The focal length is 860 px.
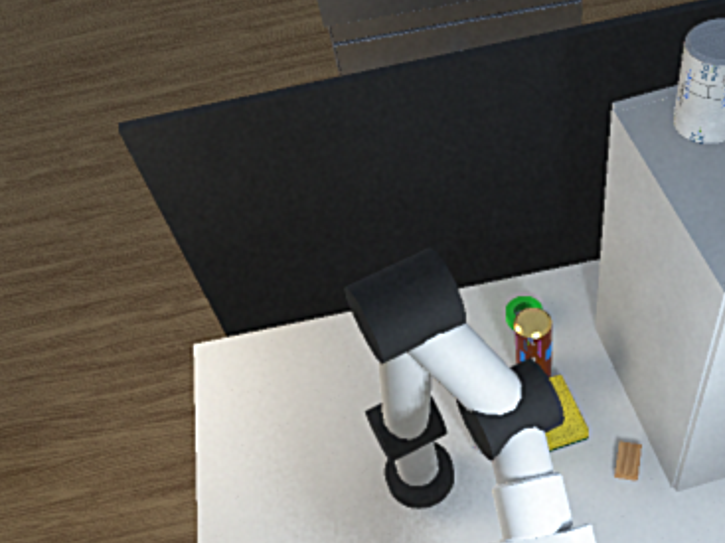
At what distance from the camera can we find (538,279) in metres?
1.408

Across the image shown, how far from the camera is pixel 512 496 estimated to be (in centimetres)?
78.5

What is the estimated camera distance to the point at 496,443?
0.796 m

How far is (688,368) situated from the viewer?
0.957 metres

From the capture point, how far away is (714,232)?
0.861 metres

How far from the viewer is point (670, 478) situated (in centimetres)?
112.6

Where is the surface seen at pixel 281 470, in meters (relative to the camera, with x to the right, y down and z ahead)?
(-0.119, 0.296, 1.262)

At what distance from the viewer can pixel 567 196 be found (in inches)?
61.86

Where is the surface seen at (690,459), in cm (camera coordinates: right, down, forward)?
(42.2, 23.9, 105.7)

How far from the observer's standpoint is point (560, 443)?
1188 millimetres

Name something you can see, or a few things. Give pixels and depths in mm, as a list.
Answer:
- can (716, 79): 874 mm
